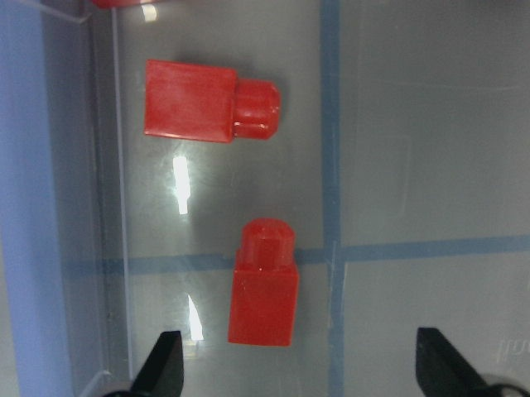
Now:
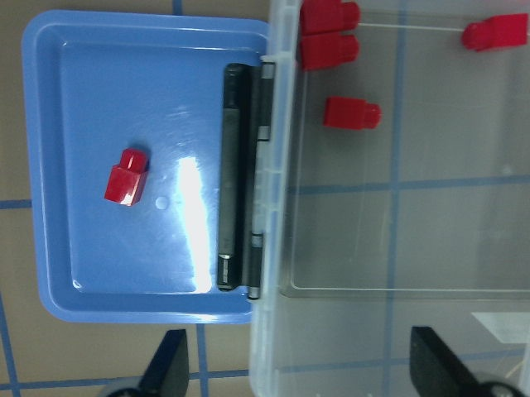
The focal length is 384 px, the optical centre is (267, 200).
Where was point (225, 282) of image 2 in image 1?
out of view
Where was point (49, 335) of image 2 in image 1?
out of view
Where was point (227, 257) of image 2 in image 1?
out of view
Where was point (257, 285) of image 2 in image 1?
out of view
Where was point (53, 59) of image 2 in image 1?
out of view
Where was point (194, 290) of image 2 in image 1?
out of view
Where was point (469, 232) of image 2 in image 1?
[487, 340]
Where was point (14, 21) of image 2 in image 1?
out of view
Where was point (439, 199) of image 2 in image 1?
[425, 279]
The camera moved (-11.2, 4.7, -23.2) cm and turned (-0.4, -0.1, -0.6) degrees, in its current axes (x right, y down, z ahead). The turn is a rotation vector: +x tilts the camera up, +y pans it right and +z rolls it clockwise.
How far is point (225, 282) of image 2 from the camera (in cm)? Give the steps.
Match in image 1: out of view, so can't triangulate
Depth by eye ≈ 31.0 cm
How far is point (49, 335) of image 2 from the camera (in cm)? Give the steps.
Match in image 1: out of view, so can't triangulate
Depth by eye ≈ 47.0 cm
